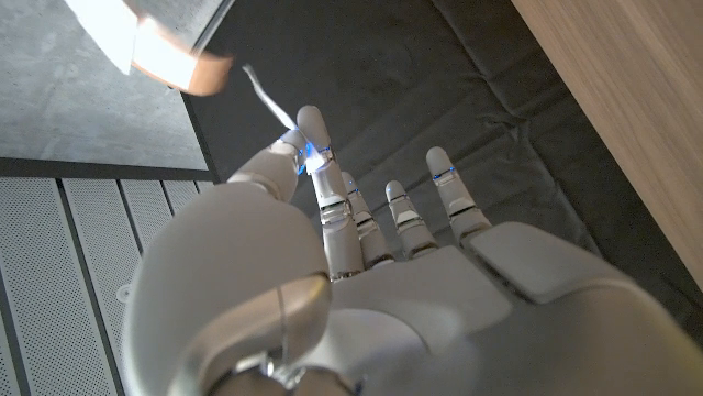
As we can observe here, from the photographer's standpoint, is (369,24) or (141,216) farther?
(141,216)

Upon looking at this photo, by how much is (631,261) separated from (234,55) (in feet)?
3.386

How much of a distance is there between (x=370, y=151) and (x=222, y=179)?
0.501 meters

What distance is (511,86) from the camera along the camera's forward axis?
47.5 cm

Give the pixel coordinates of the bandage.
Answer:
(148, 44)

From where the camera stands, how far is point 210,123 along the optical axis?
80.8 cm

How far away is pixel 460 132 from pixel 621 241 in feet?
1.032

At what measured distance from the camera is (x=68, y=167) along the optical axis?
103.5 cm

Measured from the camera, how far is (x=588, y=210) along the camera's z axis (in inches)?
17.00

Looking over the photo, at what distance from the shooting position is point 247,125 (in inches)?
29.19

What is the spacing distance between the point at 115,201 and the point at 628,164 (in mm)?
1647

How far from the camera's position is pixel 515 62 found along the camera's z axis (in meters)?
0.472

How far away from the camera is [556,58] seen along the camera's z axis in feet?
1.303

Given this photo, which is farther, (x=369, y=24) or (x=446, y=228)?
(x=369, y=24)

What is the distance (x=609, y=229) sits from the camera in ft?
1.383

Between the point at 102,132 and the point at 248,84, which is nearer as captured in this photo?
the point at 248,84

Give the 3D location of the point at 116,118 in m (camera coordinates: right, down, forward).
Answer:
(-0.916, -0.317, 0.977)

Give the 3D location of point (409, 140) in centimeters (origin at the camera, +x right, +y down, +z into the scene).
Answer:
(14.2, -13.3, 55.0)
